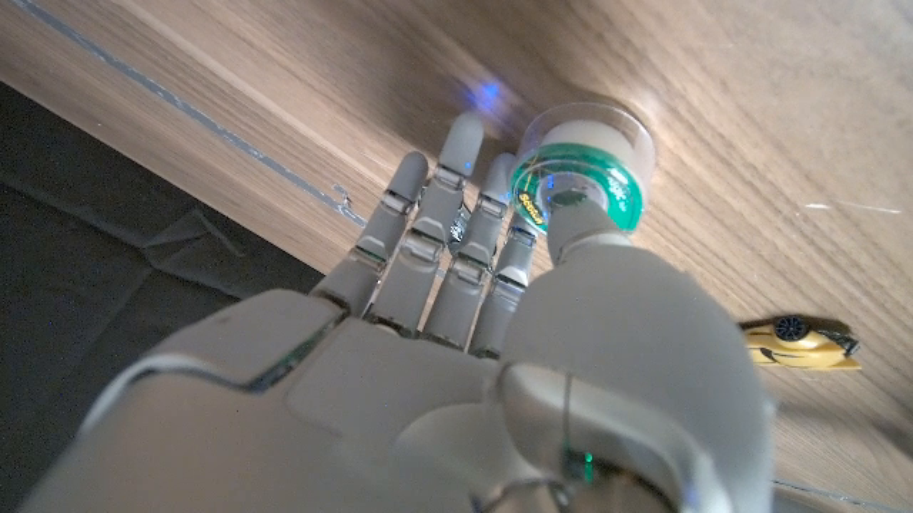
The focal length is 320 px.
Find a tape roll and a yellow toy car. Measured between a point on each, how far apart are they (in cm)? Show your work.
Tape roll: pixel (588, 168), depth ~ 10.7 cm
Yellow toy car: pixel (799, 342), depth ~ 16.3 cm
Offset across the image ~ 14.7 cm
Depth offset = 16.3 - 10.7 = 5.6 cm
Straight-line distance = sqrt(offset across the image**2 + depth offset**2) = sqrt(14.7**2 + 5.6**2) = 15.7 cm
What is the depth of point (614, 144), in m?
0.108
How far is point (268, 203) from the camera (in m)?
0.358
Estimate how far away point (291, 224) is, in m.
0.387
